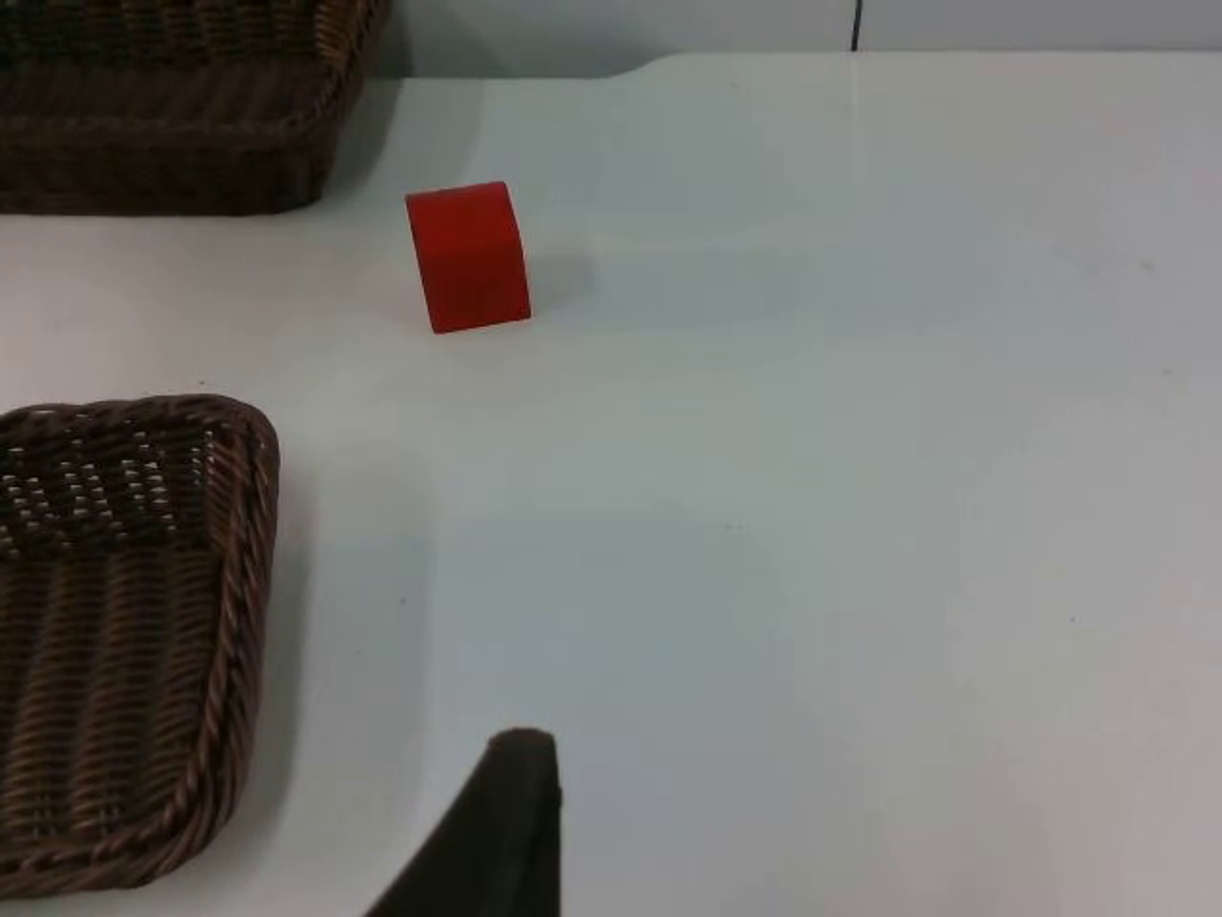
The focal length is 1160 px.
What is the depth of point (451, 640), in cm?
45.3
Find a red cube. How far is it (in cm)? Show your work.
Pixel: (464, 228)
Edge pixels: (457, 188), (482, 325)
Apparent span = √((482 − 457)² + (325 − 188)²) = 139 px
Actual span ≈ 6.5 cm
Distance = focal length × actual span ÷ apparent span = 1160 × 6.5 ÷ 139 = 54.2 cm
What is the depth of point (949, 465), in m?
0.499
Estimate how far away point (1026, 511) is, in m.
0.481
